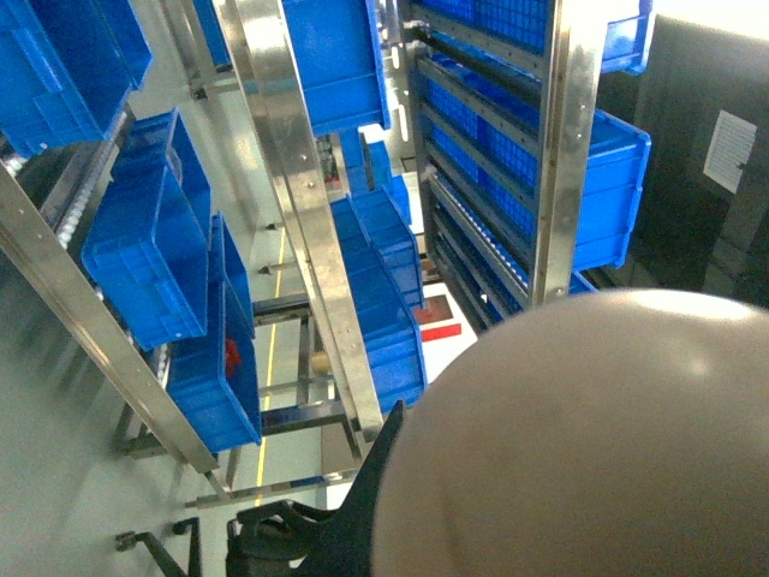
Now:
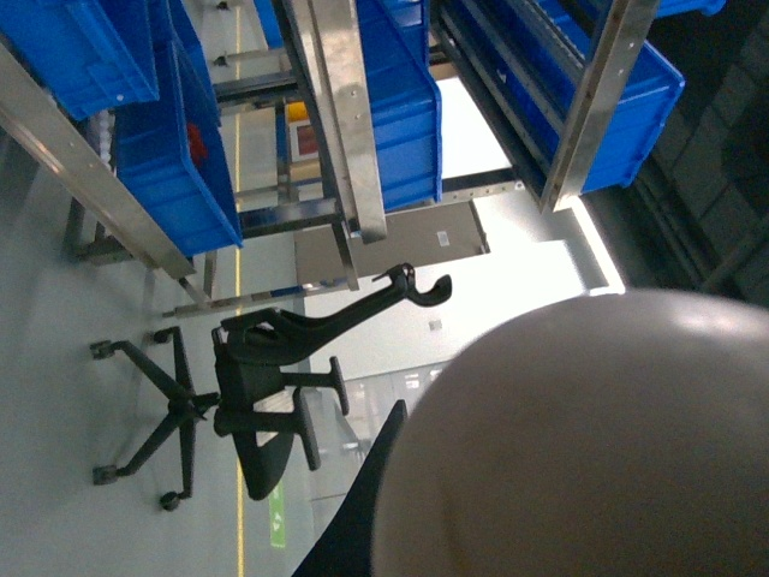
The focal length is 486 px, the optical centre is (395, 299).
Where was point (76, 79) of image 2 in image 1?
[149, 324]
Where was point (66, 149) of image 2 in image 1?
[132, 373]
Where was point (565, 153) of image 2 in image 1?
hidden
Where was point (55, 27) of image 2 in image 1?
[143, 294]
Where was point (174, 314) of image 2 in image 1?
[196, 504]
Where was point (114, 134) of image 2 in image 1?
[170, 354]
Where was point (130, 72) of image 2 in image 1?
[188, 318]
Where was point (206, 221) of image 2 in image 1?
[232, 423]
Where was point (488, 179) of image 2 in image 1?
hidden
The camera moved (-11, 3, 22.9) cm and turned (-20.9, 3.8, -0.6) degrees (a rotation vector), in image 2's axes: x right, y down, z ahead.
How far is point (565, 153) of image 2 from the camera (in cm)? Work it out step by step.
Match in image 1: hidden, so can't triangulate
Depth ≈ 111.3 cm
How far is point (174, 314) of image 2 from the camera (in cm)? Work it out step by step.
Match in image 1: (196, 504)
Lens distortion: small
Without the rotation = (196, 504) rotated by (20.9, -3.8, 0.6) degrees = (173, 316)
Shift in y = 316 - 314 = 2 px, too small to triangulate
Depth ≈ 195.0 cm
